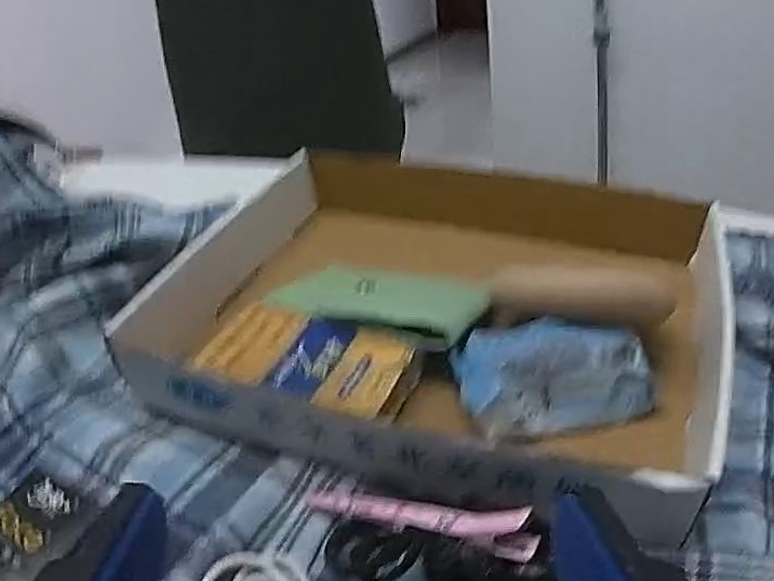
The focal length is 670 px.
Based on the photo, is the blue wipes packet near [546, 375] too wide to grip with fingers that open to 7.4 cm? Write 1 for yes and 0 for no.
Answer:
0
For a robot that picked up the blue wipes packet, which way would it carry it to reach the cardboard box near [330, 210], left or right in the frame?
Answer:
Left
Picture-wise, does getting the cardboard box near [330, 210] to the blue wipes packet require moving it down or up?
Answer:
Down
In this wrist-camera image, is the cardboard box near [330, 210] closer to the camera than the blue wipes packet or farther from it?
Answer:
Farther
